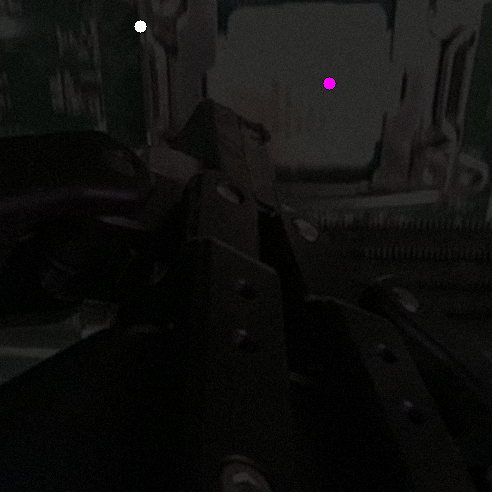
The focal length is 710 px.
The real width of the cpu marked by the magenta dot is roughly 0.05 m.
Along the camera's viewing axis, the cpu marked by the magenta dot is 0.18 m out.
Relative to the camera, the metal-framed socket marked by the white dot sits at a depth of 0.18 m.
